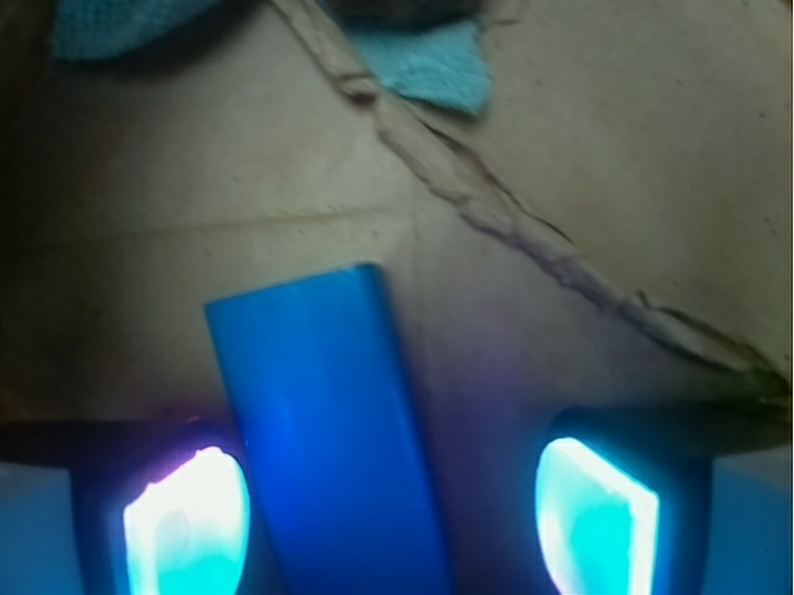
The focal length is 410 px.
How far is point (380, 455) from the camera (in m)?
0.080
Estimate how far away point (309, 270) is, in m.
0.088
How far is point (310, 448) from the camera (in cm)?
8.1
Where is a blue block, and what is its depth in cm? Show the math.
Position in the image: (307, 350)
Opposite edges: (251, 467), (415, 426)
Size in the image = sqrt((415 - 251)**2 + (467 - 426)**2) = 169 px
True size ~ 3.5 cm
Depth = focal length * true size / size in the image = 410 * 3.5 / 169 = 8.5 cm
